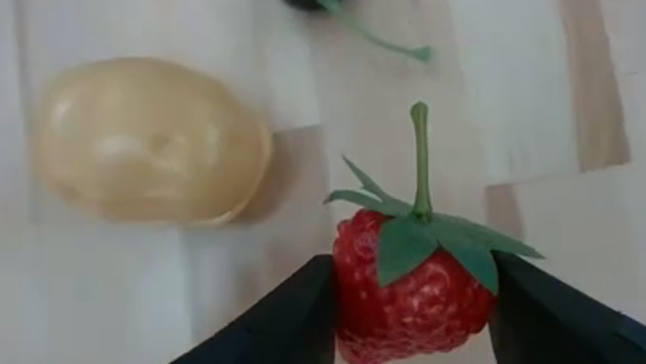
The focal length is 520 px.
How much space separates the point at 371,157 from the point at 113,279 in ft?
0.28

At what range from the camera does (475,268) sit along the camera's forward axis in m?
0.09

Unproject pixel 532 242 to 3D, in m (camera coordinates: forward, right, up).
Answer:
(0.144, 0.060, -0.017)

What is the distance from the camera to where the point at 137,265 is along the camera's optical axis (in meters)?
0.16

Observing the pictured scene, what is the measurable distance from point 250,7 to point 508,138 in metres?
0.09

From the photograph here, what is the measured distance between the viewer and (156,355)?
0.15 meters

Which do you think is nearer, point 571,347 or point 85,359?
point 571,347

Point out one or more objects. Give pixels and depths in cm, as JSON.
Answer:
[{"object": "small red strawberry", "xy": [407, 294], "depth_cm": 8.9}]

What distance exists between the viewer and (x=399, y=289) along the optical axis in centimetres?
8.9

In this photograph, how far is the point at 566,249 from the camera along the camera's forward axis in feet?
0.47

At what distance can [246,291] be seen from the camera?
153 millimetres

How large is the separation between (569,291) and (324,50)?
102 mm

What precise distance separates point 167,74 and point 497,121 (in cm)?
9.1

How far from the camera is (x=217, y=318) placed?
154 millimetres

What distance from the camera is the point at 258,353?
0.07 m

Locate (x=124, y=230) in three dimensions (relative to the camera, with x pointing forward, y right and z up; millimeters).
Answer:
(159, -59, -14)

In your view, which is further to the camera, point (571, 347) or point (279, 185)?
point (279, 185)
